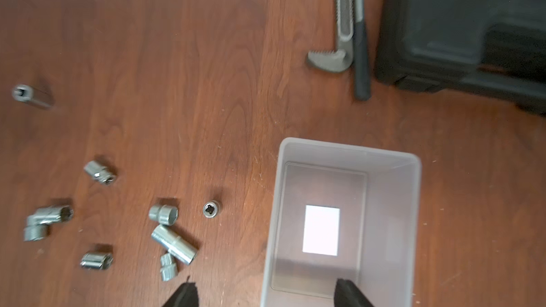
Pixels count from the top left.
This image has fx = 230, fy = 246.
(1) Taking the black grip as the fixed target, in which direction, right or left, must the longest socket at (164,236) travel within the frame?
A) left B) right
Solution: B)
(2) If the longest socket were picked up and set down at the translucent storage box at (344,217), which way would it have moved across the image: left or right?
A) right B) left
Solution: A)
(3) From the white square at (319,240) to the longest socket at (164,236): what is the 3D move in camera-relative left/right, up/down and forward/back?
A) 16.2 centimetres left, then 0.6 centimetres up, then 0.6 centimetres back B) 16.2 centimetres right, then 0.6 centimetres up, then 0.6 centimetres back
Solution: A)
